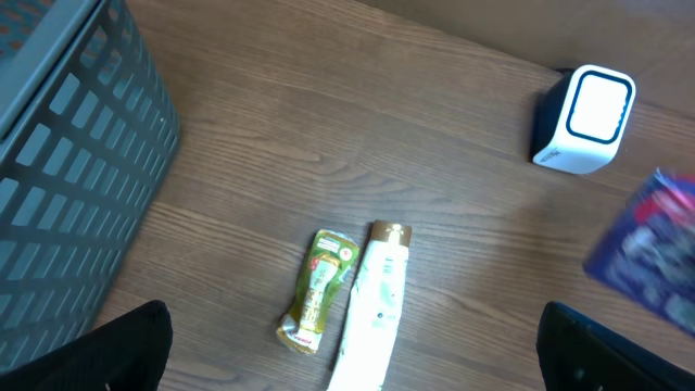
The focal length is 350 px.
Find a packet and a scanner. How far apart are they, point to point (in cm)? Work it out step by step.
Packet: at (652, 250), depth: about 31.1 cm
Scanner: at (588, 117), depth: about 45.1 cm
Difference across the image: about 15.4 cm
Depth difference = 45.1 - 31.1 = 14.0 cm
Total distance = sqrt(difference across the image^2 + depth difference^2) = sqrt(15.4^2 + 14.0^2) = 20.8 cm
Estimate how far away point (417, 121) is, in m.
0.50
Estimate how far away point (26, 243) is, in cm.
23.0
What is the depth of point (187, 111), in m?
0.47
